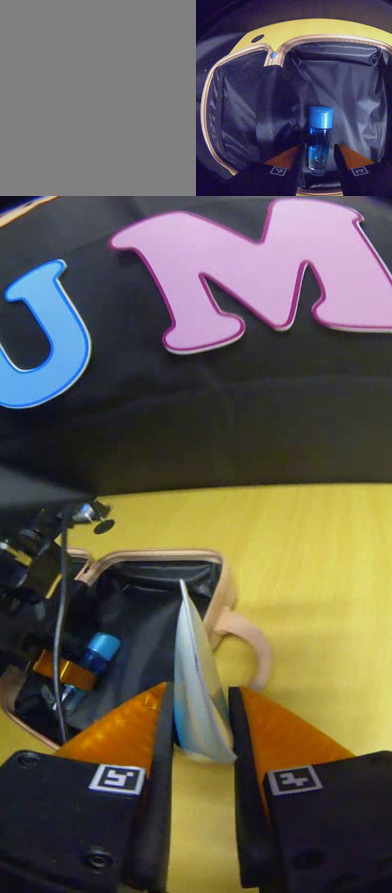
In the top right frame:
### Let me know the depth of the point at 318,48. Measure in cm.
14.4 cm

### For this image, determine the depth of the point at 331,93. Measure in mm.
159 mm

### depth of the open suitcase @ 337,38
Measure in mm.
121 mm

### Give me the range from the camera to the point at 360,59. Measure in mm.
138 mm

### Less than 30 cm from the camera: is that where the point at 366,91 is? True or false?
true

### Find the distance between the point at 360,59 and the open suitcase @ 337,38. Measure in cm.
6.6 cm

